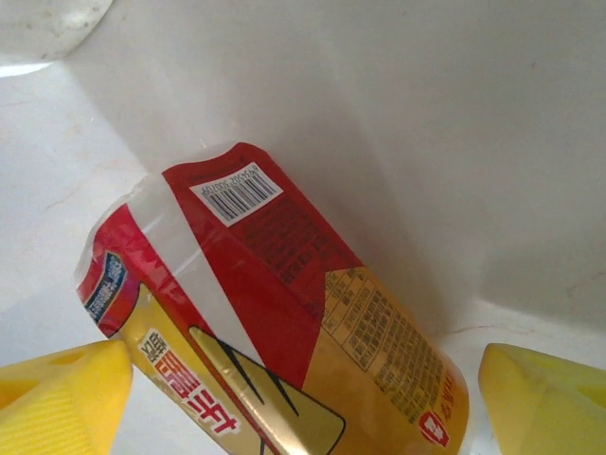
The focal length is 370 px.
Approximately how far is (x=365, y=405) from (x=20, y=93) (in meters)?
0.180

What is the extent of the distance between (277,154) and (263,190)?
2.0 centimetres

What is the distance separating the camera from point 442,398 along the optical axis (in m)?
0.090

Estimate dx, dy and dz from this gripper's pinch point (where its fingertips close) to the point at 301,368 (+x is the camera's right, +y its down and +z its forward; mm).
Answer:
(-1, -4, -16)

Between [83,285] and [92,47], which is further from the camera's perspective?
[92,47]

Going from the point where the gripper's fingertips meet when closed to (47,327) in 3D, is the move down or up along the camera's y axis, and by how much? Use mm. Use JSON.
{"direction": "down", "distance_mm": 27}

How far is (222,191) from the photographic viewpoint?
9.2cm

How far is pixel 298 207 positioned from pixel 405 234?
33 millimetres

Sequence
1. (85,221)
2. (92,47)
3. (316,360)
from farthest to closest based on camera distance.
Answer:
(85,221)
(92,47)
(316,360)

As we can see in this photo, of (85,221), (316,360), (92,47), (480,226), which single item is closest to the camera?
(316,360)

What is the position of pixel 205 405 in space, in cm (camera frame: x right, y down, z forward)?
(-2.1, 3.9, 8.2)

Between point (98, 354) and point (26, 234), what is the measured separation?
153 millimetres

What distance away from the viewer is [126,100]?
13.4cm

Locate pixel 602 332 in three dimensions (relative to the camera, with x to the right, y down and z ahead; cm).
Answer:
(8.0, 2.8, 9.7)

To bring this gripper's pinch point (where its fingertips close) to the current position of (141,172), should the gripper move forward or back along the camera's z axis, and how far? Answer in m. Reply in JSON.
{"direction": "forward", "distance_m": 0.050}

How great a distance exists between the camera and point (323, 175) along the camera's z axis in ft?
0.371

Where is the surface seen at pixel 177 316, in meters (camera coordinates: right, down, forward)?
(-0.026, 0.018, 0.078)

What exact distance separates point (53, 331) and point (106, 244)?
185 millimetres

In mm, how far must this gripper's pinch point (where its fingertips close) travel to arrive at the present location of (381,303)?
24

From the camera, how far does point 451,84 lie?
0.090 meters

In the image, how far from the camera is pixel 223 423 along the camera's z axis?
0.081 meters

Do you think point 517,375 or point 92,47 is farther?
point 92,47

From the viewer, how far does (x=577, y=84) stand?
0.081 m

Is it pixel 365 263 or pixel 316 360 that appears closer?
pixel 316 360

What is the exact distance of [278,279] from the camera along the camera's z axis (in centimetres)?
8.4

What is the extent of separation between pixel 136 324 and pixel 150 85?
3.31 inches

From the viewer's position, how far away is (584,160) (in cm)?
8.5
